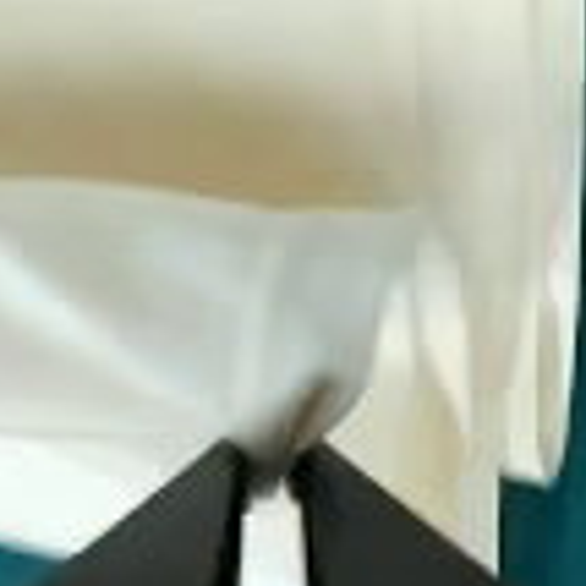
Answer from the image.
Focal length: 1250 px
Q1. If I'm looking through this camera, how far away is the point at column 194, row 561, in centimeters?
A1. 13 centimeters.

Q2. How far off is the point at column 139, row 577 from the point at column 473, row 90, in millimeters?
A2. 134 millimeters.

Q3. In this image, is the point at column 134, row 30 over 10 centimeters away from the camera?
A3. Yes.

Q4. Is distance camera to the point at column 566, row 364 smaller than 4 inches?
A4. No.

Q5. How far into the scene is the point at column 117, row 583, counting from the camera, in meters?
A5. 0.12 meters.

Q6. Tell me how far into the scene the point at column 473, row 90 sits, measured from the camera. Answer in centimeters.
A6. 23 centimeters.

